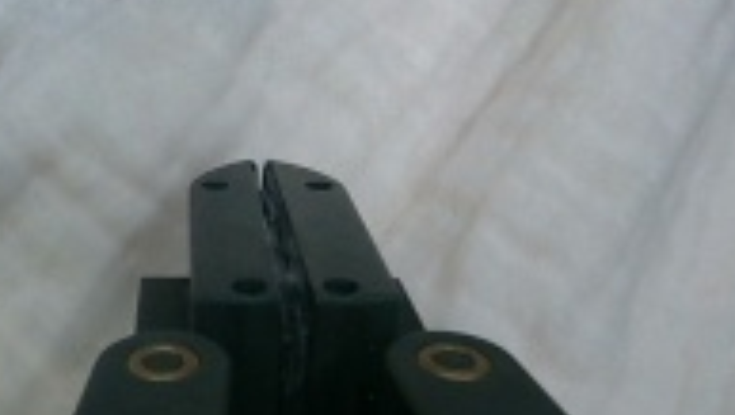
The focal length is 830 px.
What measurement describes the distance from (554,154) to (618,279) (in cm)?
2.1

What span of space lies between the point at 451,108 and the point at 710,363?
0.051 meters

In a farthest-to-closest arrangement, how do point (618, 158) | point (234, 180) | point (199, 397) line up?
point (618, 158)
point (234, 180)
point (199, 397)

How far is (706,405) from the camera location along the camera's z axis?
0.125 m

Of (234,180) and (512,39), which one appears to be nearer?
(234,180)

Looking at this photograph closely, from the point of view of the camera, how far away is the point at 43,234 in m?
0.104

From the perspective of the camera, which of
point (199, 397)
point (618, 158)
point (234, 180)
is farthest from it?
point (618, 158)

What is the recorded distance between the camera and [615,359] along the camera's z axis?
0.123 metres

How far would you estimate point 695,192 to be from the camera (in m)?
0.137

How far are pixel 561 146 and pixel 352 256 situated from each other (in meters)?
0.056

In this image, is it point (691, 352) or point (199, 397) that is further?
point (691, 352)

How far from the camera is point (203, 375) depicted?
7.1 centimetres

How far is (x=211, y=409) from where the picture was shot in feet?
0.219

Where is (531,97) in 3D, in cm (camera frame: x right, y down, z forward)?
(2.4, -1.7, 13.4)

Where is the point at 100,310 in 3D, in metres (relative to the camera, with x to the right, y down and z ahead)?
(-0.035, 0.013, 0.104)

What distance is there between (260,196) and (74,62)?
3.5cm

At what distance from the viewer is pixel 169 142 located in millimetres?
114

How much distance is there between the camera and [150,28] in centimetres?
11.9

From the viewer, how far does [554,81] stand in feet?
0.446

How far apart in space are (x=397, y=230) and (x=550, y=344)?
0.086 ft

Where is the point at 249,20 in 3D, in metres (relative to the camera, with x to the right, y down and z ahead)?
(-0.018, -0.028, 0.124)

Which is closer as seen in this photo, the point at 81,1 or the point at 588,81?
the point at 81,1

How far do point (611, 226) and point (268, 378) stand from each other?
0.069 metres
